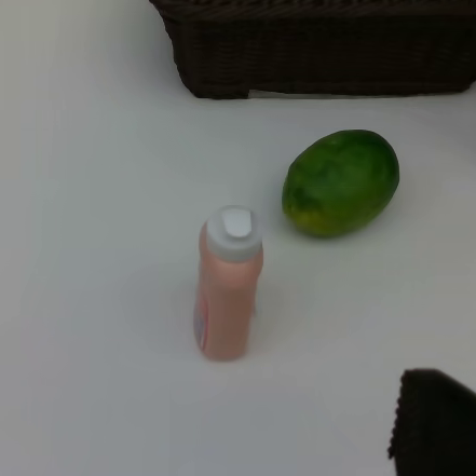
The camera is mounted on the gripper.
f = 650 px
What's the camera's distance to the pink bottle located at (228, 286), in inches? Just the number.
13.0
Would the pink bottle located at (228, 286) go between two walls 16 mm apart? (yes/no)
No
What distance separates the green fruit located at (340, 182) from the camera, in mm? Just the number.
409
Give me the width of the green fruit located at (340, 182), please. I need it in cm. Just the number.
7.9
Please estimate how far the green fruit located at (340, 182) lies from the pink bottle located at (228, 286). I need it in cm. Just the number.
12.4
